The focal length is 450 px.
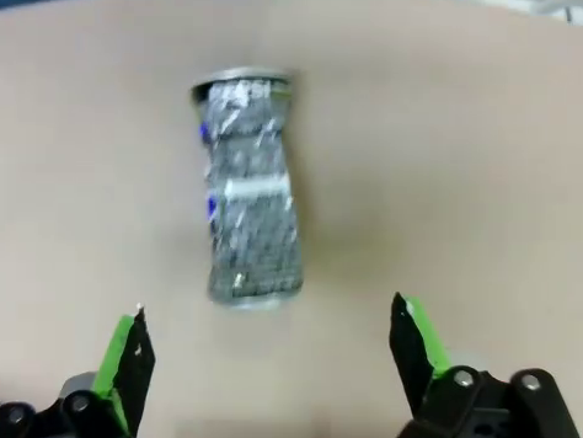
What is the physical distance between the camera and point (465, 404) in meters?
0.095

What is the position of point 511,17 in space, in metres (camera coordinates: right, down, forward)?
(0.131, -0.116, 0.224)

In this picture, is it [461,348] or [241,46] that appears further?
[461,348]

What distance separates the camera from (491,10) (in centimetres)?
22.4

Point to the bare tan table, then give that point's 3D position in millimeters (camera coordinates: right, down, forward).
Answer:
(498, 154), at (120, -36, 239)

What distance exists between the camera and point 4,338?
0.913 feet

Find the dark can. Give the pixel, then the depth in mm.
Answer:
(250, 197), 209 mm

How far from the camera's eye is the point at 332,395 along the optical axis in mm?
269

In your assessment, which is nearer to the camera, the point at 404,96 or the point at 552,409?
the point at 552,409

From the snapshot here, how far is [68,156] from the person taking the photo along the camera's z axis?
0.252 meters

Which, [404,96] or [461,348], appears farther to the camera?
[461,348]

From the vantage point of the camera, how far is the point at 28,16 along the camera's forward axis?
23.8 cm

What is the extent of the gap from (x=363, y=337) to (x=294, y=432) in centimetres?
8.2

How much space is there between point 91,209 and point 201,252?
0.244ft

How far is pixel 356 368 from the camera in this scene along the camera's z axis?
0.871ft

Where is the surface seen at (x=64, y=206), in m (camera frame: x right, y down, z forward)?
(-0.142, -0.008, 0.258)

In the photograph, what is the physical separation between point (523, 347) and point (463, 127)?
0.146 metres

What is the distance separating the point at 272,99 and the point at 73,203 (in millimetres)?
147

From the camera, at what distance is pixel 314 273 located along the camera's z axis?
257 millimetres
